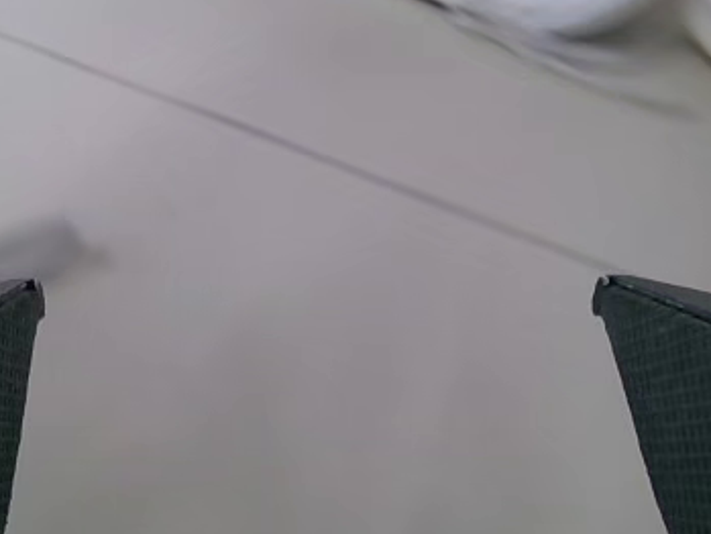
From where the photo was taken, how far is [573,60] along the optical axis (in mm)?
356

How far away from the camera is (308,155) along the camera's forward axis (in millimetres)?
304

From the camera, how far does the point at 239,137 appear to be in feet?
1.012

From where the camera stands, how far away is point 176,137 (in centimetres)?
30.5

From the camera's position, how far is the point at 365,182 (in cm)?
29.5

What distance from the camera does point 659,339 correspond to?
95mm

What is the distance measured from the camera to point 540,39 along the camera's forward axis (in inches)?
14.04

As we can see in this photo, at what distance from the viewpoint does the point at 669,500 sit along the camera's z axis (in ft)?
0.303

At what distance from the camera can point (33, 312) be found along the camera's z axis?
3.85 inches
